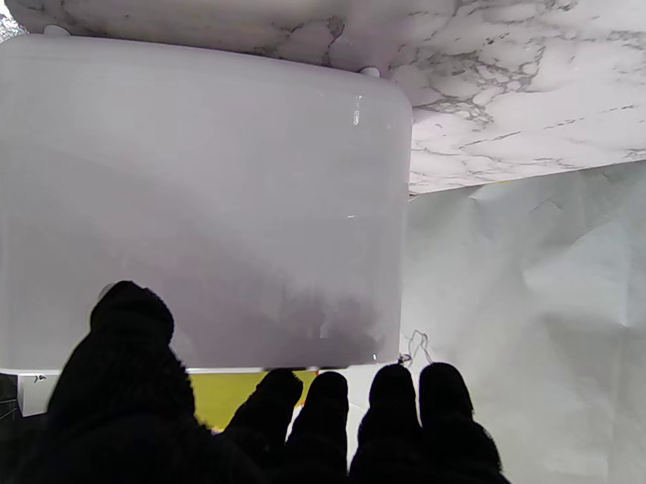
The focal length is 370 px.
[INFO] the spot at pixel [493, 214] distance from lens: 748mm
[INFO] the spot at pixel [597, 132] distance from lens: 304mm
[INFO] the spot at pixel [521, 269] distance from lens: 722mm
